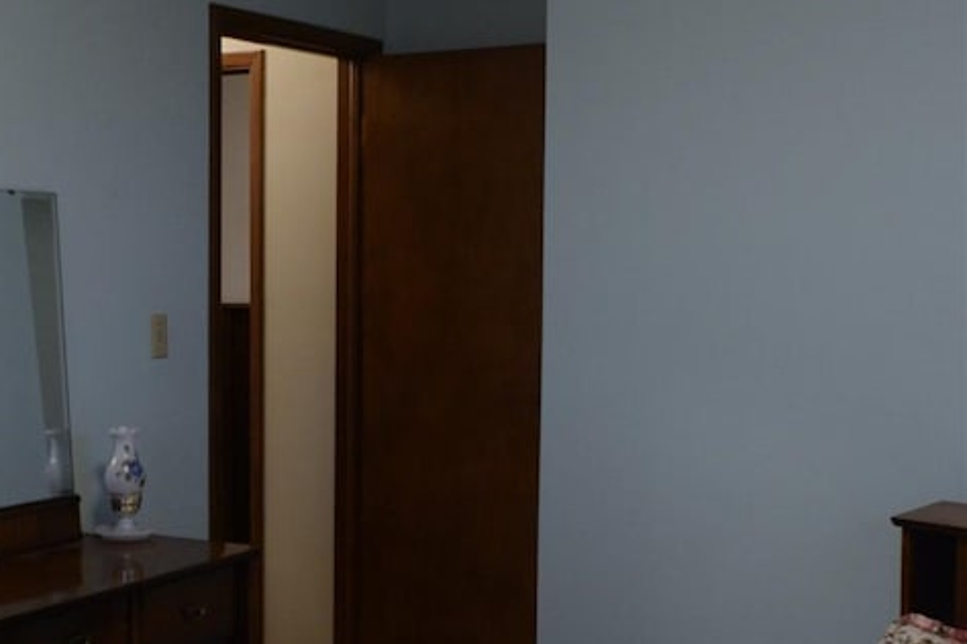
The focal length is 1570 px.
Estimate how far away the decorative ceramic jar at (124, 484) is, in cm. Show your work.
Edge pixels: (121, 427), (121, 540)
Actual size: about 27.4 cm
Apparent size = 540 - 427 = 113 px
Distance = focal length * actual size / apparent size = 1570 * 27.4 / 113 = 380.7 cm
